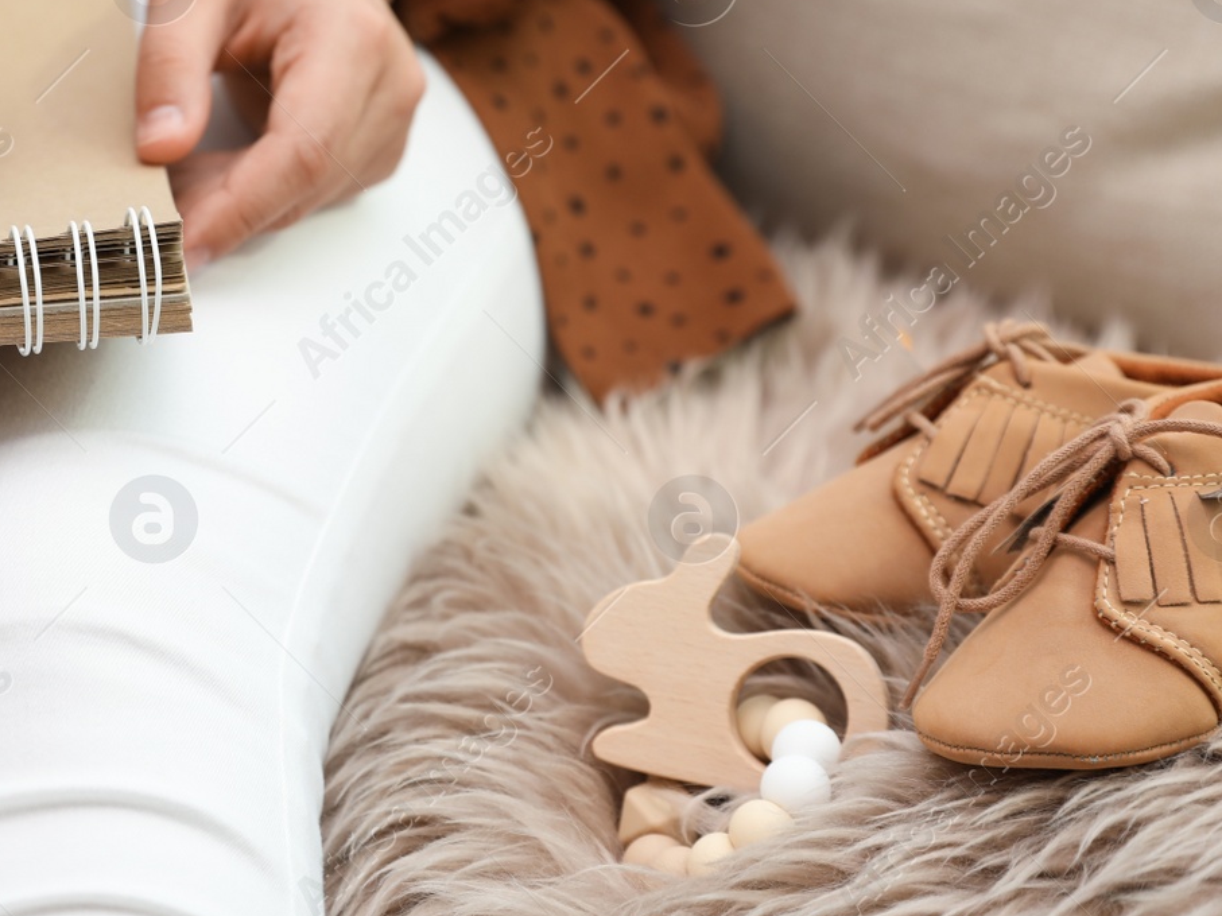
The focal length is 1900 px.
Q: Can you tell if the tan leather baby shoe seen at [1160, 578] is more than 600 mm away from the camera?
A: No.
Q: which of the surface at [1114, 264] and the surface at [30, 711] does the camera see from farther away
A: The surface at [1114, 264].
Q: Find the distance between the wooden teether toy and the camera. Answer in millimeters.
A: Approximately 425 mm.
Q: Find the depth of the surface at [1139, 236]. Answer in millimeters.
A: Approximately 535 mm.
